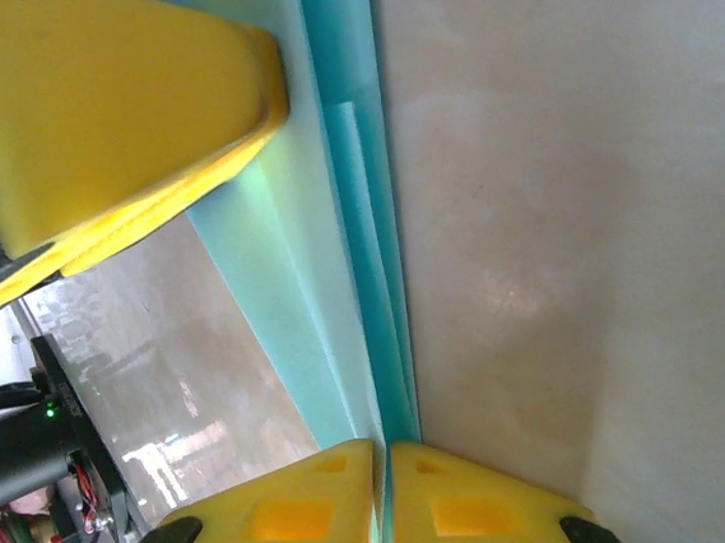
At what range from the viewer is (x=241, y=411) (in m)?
0.148

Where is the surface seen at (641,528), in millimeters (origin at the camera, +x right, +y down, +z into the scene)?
(35, 32, 60)

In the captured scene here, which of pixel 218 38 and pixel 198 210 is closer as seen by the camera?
pixel 218 38

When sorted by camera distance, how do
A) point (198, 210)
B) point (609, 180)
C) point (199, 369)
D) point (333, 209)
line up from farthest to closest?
1. point (199, 369)
2. point (198, 210)
3. point (333, 209)
4. point (609, 180)

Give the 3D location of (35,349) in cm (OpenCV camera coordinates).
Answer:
(-28.4, 6.8, 44.1)

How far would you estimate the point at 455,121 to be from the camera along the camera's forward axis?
6.7 cm

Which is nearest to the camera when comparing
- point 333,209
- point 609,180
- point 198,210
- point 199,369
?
point 609,180

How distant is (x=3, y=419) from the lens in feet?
1.227

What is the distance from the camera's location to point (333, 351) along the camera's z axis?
0.096m

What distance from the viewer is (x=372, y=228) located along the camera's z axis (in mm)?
80

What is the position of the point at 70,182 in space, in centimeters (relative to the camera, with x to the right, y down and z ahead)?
(-3.5, -1.1, 6.2)

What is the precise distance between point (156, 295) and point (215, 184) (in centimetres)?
9.6

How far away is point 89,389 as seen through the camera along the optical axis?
339mm

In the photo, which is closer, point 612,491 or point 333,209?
point 612,491

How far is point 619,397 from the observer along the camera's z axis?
58mm

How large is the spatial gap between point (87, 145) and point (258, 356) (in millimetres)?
78

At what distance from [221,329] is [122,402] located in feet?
0.532

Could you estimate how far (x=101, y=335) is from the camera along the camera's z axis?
27.0 cm

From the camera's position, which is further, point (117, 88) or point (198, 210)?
point (198, 210)

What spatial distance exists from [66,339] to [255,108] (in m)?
0.354

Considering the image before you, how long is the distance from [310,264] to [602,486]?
0.193ft

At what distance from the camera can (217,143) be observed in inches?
2.80
